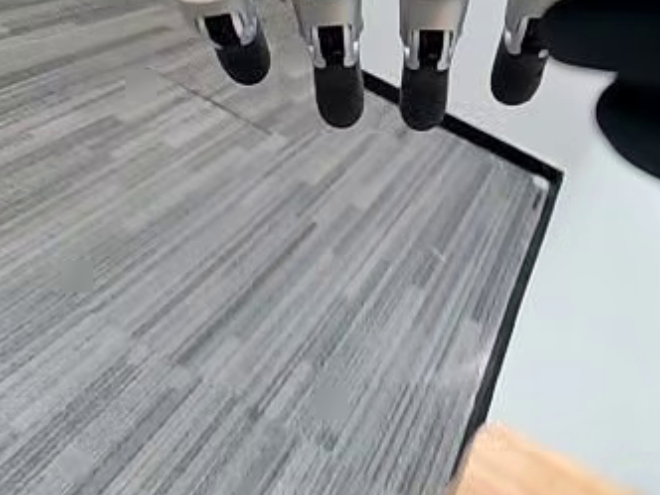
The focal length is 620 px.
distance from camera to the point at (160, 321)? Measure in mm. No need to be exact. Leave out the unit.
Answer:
829
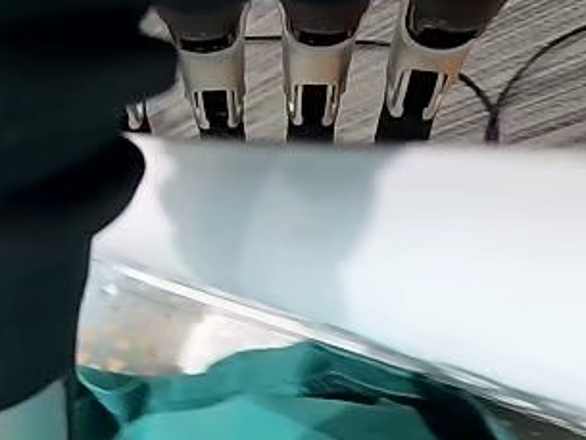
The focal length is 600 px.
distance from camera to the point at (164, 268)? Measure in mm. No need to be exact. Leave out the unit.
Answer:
135
